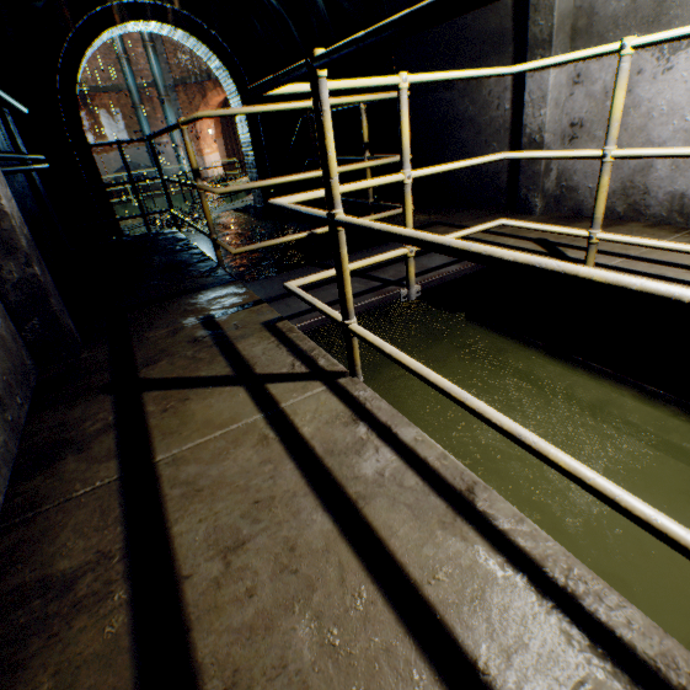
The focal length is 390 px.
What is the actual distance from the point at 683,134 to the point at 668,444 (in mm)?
2353

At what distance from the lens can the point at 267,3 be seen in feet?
21.5

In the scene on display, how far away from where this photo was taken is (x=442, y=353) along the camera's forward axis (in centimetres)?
380

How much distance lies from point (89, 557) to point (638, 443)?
9.85ft

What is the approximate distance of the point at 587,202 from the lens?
375cm

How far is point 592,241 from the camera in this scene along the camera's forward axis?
243 cm

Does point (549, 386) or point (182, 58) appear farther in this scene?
point (182, 58)

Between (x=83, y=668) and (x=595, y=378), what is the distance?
3178mm

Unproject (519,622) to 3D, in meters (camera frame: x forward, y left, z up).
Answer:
(0.90, -0.39, -0.62)

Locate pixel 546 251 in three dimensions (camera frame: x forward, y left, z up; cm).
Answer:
(304, -156, 73)

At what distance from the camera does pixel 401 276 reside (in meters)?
2.99

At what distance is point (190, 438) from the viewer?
5.23 ft

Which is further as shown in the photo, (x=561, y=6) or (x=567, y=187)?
(x=567, y=187)

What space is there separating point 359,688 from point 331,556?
0.30 meters

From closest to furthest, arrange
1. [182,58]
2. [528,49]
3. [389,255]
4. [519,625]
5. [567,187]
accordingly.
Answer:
[519,625] → [389,255] → [528,49] → [567,187] → [182,58]

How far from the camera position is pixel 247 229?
377 inches

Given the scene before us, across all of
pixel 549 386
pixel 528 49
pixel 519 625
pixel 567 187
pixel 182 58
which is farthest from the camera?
pixel 182 58

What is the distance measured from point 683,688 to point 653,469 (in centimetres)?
201

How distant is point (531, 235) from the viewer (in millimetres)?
3454

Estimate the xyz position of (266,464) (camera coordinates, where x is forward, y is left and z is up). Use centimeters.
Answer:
(142, 28, -43)

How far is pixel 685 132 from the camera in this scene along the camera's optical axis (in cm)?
295

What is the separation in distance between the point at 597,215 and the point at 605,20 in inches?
80.8

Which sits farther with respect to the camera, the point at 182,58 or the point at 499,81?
the point at 182,58
